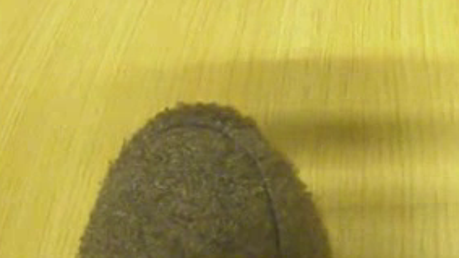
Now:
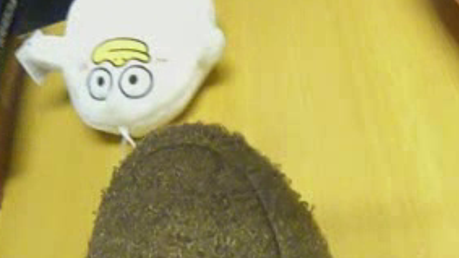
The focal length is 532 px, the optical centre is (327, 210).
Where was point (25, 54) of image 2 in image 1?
out of view
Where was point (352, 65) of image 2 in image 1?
out of view
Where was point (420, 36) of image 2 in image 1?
out of view
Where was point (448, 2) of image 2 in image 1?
out of view
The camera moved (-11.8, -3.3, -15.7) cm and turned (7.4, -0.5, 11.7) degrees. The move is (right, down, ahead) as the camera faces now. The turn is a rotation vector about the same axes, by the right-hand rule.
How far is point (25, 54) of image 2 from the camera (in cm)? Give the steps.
In image 1: out of view, so can't triangulate
Depth ~ 42.7 cm
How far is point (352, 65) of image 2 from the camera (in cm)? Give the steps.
In image 1: out of view, so can't triangulate
Depth ~ 50.1 cm
